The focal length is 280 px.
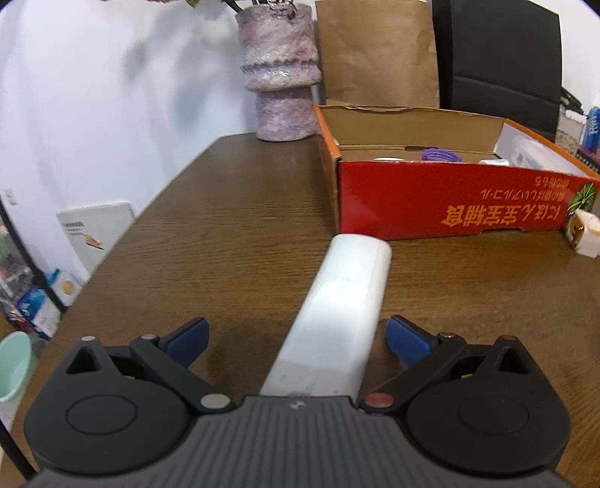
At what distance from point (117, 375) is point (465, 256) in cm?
23.3

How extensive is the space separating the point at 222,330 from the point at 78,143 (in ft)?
2.694

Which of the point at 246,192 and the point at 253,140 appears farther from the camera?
the point at 253,140

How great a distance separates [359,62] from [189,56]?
13.86 inches

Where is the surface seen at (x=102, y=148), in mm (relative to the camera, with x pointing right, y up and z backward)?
(-545, 286, -601)

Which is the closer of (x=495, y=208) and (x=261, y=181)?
(x=495, y=208)

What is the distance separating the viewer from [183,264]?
0.727 ft

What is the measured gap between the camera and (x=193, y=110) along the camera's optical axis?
0.534 meters

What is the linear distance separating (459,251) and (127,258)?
300 mm

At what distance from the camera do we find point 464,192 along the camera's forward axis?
186 mm

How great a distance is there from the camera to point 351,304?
0.152 m

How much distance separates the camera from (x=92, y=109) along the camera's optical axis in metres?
0.527

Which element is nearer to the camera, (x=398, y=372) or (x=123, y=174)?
(x=398, y=372)

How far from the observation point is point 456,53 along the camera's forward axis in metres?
0.311

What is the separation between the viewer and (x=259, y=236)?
0.794 feet

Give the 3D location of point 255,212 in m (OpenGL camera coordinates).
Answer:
(-0.042, 0.038, -0.275)

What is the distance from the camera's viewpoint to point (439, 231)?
0.700ft

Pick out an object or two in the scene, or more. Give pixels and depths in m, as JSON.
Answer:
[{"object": "red cardboard box", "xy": [450, 203], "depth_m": 0.194}, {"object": "purple lid", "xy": [437, 153], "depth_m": 0.316}, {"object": "long white remote-like block", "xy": [337, 311], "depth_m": 0.150}]
